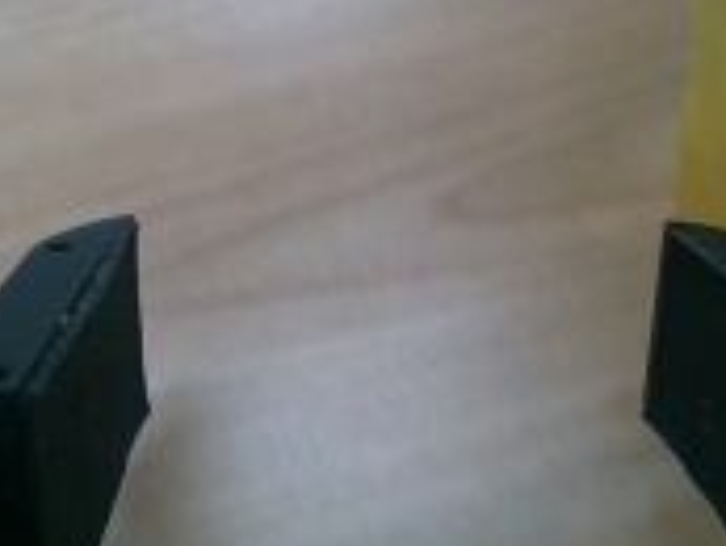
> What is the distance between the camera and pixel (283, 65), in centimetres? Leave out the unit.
14.3
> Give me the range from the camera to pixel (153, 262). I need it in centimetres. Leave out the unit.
12.5
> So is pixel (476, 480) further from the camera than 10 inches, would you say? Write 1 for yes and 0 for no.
0
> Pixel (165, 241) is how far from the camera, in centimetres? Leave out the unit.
12.6
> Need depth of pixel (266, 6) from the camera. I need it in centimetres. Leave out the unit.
14.9
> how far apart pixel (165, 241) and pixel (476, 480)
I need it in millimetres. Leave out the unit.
53
